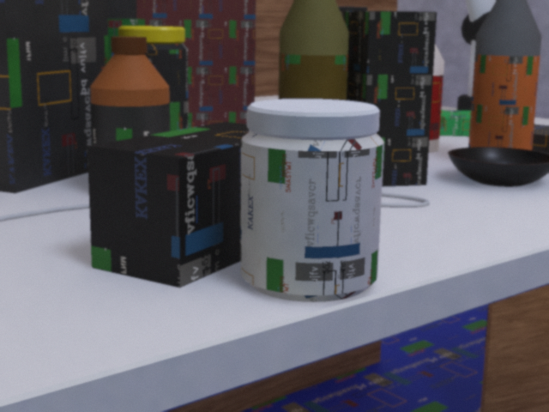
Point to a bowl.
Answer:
(500, 171)

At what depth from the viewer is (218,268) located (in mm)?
516

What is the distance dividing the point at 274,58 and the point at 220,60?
1.108 meters

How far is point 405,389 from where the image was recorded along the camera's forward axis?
7.905 feet

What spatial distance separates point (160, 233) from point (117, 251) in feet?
0.124

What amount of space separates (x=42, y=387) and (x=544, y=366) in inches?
74.71

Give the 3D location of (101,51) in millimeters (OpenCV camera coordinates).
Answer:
(-173, -155, 825)

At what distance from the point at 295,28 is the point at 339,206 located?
0.332 meters

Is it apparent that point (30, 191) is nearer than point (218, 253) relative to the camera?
No

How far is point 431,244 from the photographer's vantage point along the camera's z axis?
587mm

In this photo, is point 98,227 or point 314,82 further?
point 314,82

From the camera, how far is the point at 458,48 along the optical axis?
3.734m

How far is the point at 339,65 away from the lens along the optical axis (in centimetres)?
75.0

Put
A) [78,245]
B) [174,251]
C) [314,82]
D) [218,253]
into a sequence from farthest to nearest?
[314,82]
[78,245]
[218,253]
[174,251]

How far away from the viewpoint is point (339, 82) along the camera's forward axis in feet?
2.473

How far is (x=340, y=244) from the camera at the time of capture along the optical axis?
0.454 meters

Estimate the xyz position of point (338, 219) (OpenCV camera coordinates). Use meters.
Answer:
(0.035, 0.007, 0.451)

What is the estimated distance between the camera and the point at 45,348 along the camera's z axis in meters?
0.395
